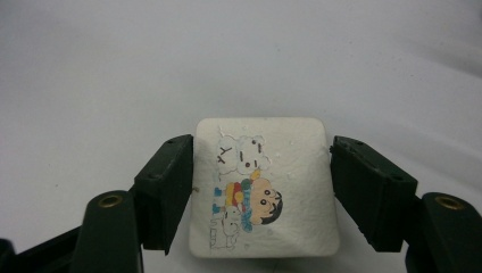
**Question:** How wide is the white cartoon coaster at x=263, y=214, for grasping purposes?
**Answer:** 5 cm

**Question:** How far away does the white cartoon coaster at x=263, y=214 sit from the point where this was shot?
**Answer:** 8 cm

